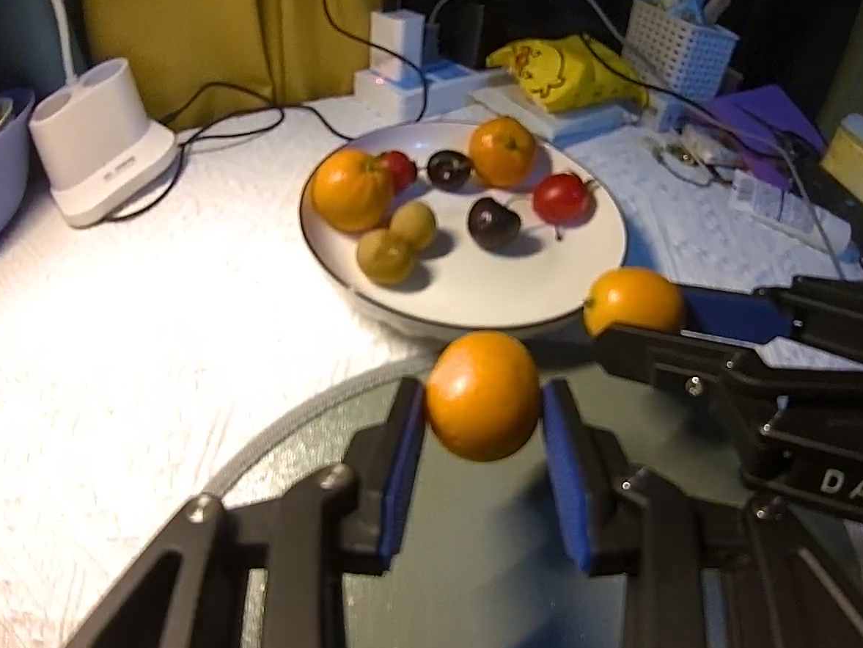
Suppose both were swapped for identical balls at the same spots. Which ball would appear tinier, the red tomato at x=564, y=199 or the orange at x=482, y=385? Answer in JSON. Answer: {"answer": "the red tomato"}
A time-of-flight sensor at the camera times light round trips. Which gives the shorter round trip: the orange at x=482, y=385 or the red tomato at x=564, y=199? Answer in JSON. Answer: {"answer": "the orange"}
In a y-up frame laid over the photo, is the y component of the offset vector from the red tomato at x=564, y=199 toward the orange at x=482, y=385 positive or negative? Answer in JSON. Answer: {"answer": "negative"}
